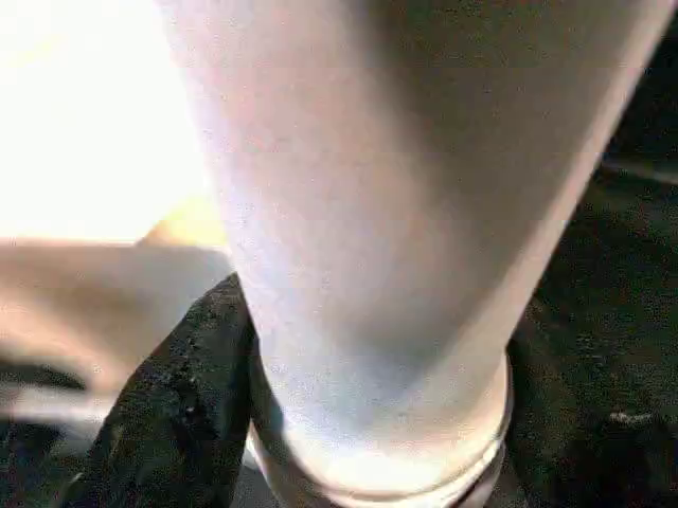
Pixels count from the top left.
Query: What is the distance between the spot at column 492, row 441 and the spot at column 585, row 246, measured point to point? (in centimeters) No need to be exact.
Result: 11
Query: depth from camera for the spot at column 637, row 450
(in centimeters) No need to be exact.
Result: 6
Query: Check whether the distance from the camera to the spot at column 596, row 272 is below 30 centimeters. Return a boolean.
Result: true
